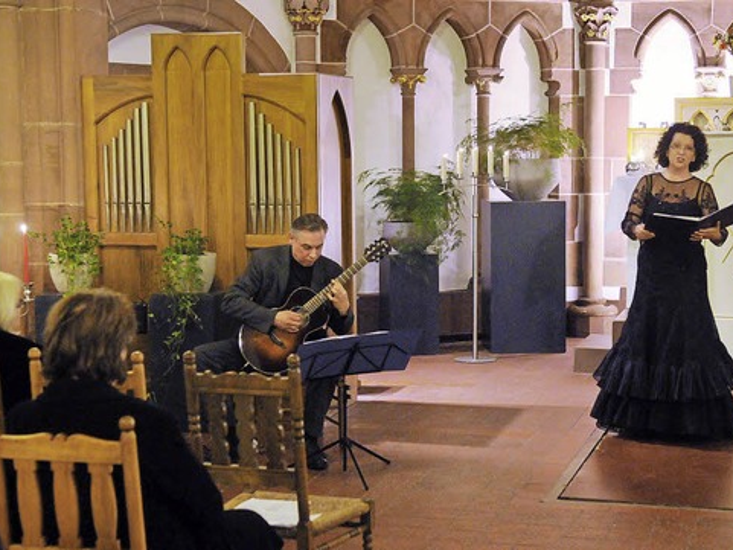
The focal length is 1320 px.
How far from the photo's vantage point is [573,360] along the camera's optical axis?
952cm

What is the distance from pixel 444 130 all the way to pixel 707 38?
2358mm

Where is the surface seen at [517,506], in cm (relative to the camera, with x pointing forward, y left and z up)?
(558, -64, -98)

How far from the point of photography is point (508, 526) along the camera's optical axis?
5273mm

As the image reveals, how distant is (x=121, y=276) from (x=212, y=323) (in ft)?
2.46

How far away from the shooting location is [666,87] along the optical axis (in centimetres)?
1130

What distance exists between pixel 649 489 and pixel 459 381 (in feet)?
10.2

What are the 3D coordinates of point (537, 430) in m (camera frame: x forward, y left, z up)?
(7.16, -0.93, -0.85)

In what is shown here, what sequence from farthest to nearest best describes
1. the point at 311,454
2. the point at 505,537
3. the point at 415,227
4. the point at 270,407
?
1. the point at 415,227
2. the point at 311,454
3. the point at 505,537
4. the point at 270,407

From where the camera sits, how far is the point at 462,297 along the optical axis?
10956 millimetres

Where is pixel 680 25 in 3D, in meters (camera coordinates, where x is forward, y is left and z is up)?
(11.20, -2.68, 2.14)

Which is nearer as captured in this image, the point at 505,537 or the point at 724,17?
the point at 505,537

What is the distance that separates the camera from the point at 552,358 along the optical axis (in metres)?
9.81

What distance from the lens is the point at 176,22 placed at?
371 inches

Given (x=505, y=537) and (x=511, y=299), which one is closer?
(x=505, y=537)

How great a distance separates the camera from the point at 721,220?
6.54 metres

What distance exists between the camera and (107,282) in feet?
24.3

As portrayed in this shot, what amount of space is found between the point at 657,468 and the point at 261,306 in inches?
80.5

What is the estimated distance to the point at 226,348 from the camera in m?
6.58

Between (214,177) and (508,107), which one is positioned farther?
(508,107)

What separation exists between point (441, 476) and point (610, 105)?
232 inches

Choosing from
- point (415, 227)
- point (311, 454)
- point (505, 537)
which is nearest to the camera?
point (505, 537)

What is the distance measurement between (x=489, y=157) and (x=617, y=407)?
9.64 feet
